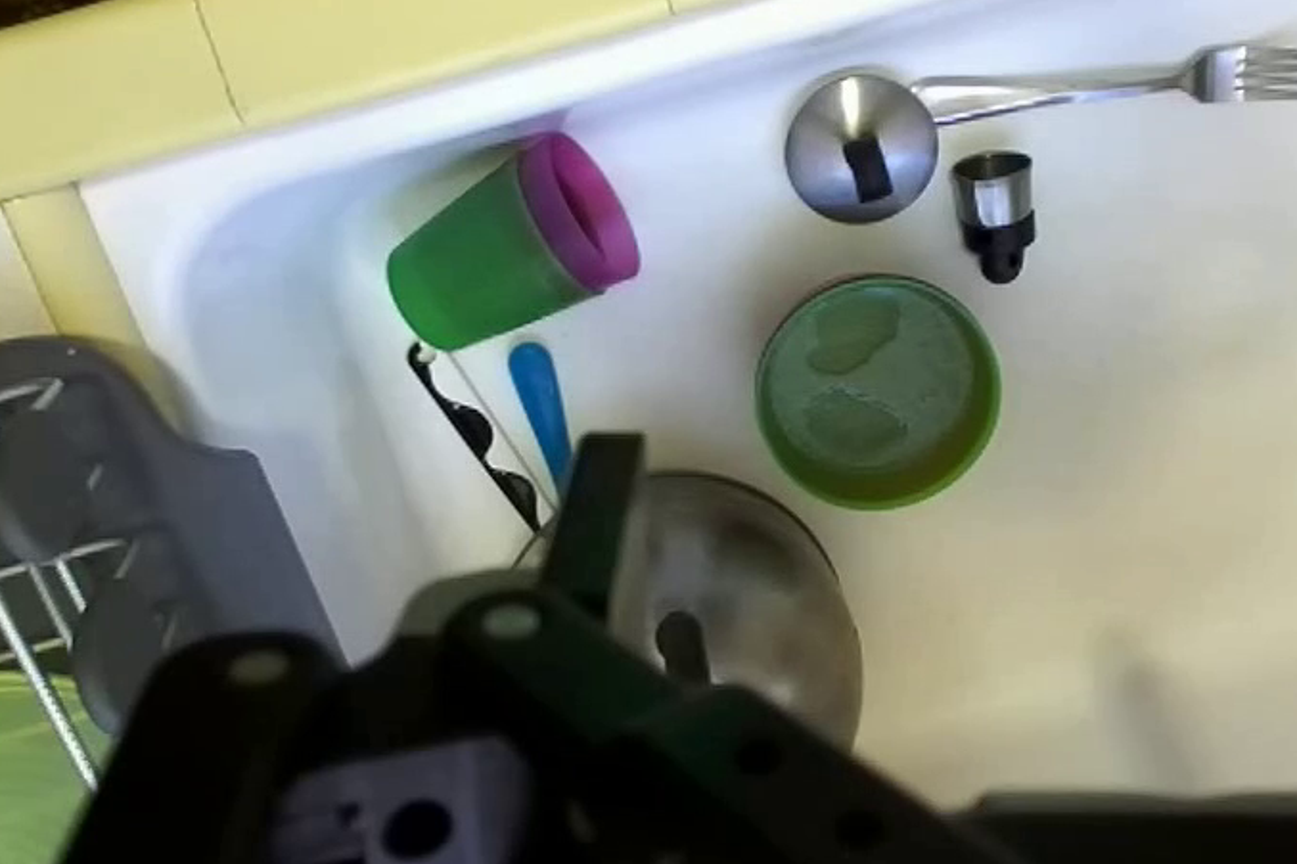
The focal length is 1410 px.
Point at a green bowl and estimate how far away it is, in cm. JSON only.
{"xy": [872, 363], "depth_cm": 68.9}
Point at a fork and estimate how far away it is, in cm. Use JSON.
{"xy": [1240, 71], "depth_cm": 66.6}
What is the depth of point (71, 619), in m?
0.457
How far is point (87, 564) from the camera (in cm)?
47.3
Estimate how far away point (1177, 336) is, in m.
0.726
